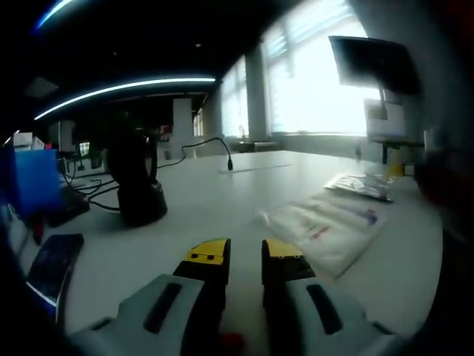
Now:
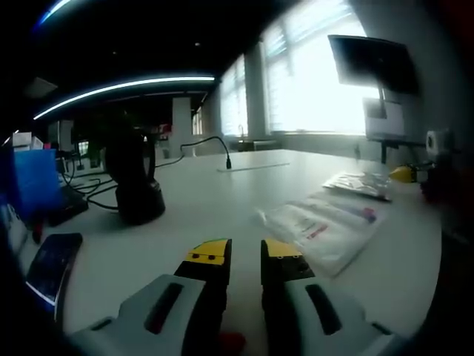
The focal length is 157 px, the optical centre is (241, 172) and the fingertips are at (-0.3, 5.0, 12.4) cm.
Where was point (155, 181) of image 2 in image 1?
[157, 182]
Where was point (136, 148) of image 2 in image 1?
[138, 149]
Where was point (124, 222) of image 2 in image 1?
[125, 223]
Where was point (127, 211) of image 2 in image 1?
[128, 212]
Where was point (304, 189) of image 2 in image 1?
[305, 190]
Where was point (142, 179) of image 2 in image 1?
[144, 180]
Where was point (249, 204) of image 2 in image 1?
[251, 205]
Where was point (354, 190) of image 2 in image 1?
[355, 191]
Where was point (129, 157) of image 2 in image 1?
[131, 158]
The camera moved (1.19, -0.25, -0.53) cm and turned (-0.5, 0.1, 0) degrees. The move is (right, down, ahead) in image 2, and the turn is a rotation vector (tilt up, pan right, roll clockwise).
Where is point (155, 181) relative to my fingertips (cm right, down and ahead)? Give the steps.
In image 1: (157, 182)
Lens distortion: too large to triangulate
Depth by eye ≈ 22.7 cm
Right of the camera ≈ -13.8 cm
Down from the camera ≈ 1.5 cm
From the fingertips = (right, down, depth) - fingertips = (-13.8, 1.5, 22.7) - (-0.3, 5.0, 12.4) = (-13.5, -3.5, 10.3) cm
Would closing now pinch that exact spot? no
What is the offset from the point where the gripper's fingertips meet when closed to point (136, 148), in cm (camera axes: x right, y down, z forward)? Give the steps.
In image 1: (138, 149)
Lens distortion: too large to triangulate
Depth by eye ≈ 17.9 cm
Right of the camera ≈ -14.3 cm
Down from the camera ≈ -3.2 cm
From the fingertips = (right, down, depth) - fingertips = (-14.3, -3.2, 17.9) - (-0.3, 5.0, 12.4) = (-14.0, -8.2, 5.5) cm
Would closing now pinch that exact spot? no
